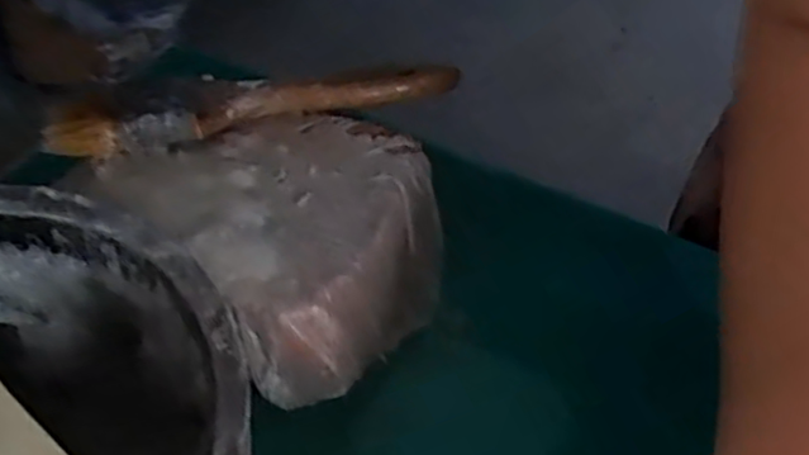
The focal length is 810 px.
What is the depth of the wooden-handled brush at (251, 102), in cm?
36.2
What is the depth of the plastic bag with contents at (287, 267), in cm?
35.5
